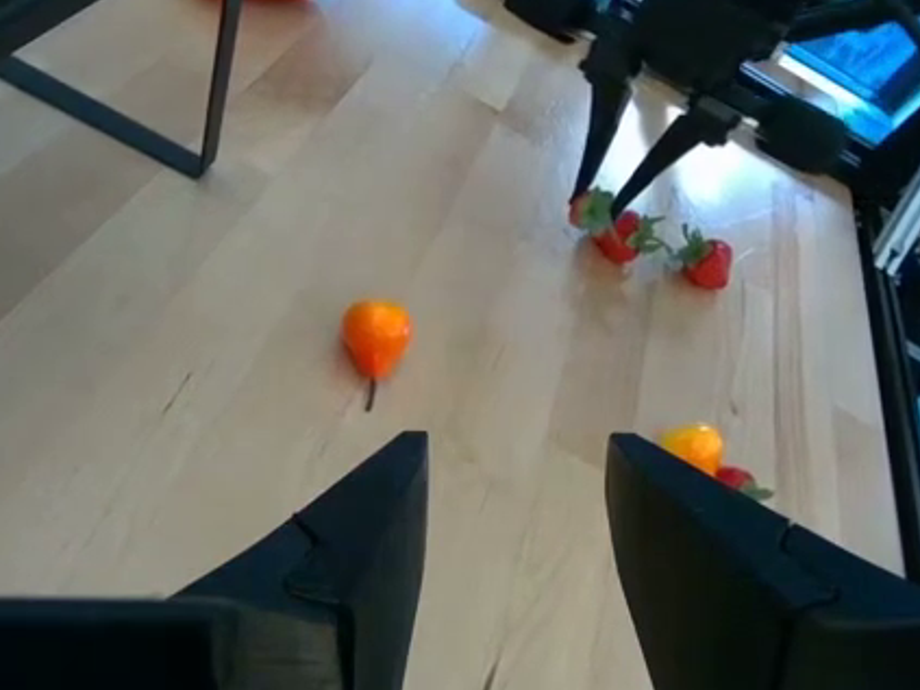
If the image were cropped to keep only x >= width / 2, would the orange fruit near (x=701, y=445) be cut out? No
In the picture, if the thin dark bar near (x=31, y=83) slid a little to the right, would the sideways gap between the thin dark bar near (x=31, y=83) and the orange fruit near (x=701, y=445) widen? No
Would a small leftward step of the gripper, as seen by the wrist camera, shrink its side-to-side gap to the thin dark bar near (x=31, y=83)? Yes
